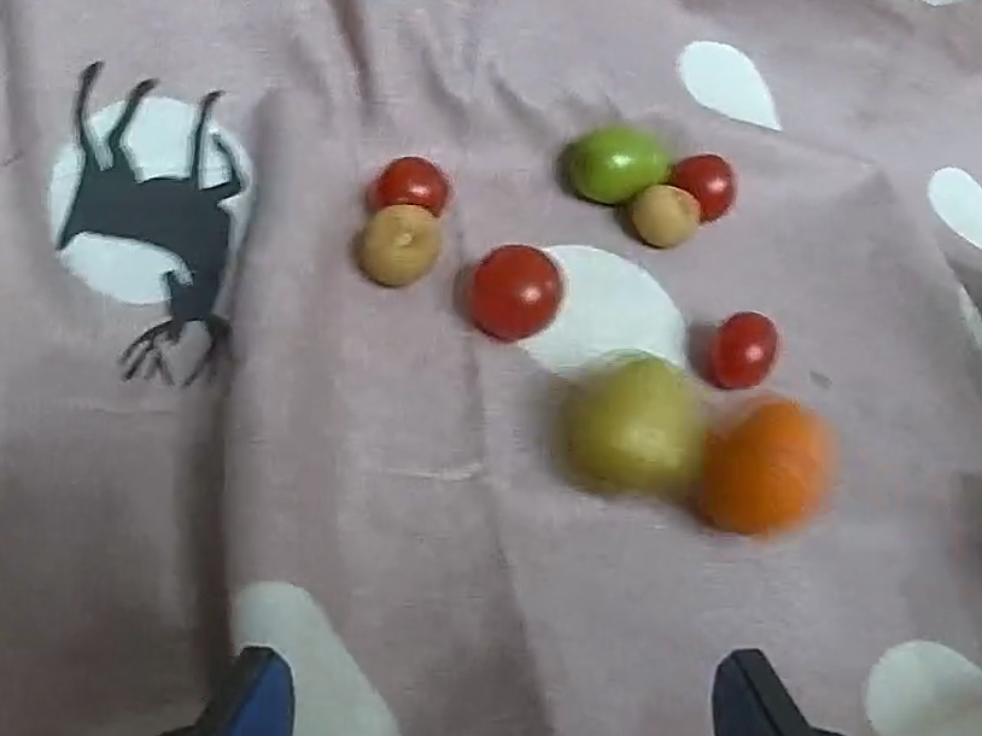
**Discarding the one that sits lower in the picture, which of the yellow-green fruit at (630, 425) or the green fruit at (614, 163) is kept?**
The green fruit

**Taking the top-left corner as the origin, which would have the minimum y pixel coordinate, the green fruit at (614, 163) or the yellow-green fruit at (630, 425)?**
The green fruit

